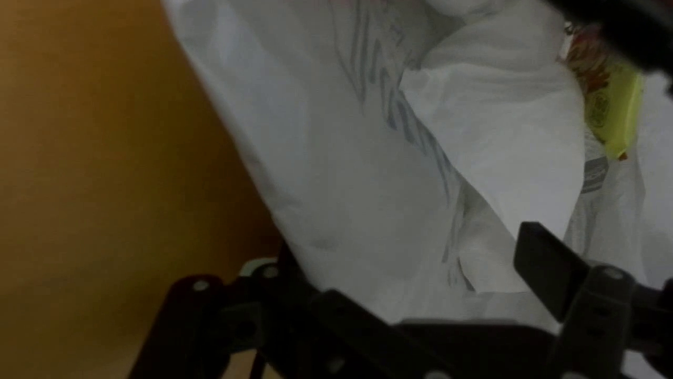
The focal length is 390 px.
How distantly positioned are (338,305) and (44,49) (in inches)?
3.75

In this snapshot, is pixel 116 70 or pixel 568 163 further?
pixel 568 163

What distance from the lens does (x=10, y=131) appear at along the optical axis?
0.294 feet

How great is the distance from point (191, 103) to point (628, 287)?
0.465 ft

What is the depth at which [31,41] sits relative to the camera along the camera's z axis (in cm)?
9.3

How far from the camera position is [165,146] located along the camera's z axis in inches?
4.67

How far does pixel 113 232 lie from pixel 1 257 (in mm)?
24

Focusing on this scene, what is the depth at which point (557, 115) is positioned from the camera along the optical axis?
0.699 feet

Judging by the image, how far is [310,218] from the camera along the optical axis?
155 millimetres

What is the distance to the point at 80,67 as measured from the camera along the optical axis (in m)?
0.101

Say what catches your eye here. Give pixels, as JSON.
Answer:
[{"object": "liner", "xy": [341, 157]}, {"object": "yellow wrapper", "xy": [620, 110]}]

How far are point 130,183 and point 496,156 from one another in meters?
0.173

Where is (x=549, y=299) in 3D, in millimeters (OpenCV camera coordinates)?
(73, 37, 134)

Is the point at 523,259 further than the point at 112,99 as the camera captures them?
Yes

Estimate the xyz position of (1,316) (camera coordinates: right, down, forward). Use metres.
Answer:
(-0.077, 0.028, 0.088)

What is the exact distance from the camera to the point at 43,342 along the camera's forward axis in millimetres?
94

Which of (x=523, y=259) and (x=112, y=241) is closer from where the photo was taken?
(x=112, y=241)

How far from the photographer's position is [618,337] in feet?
0.270
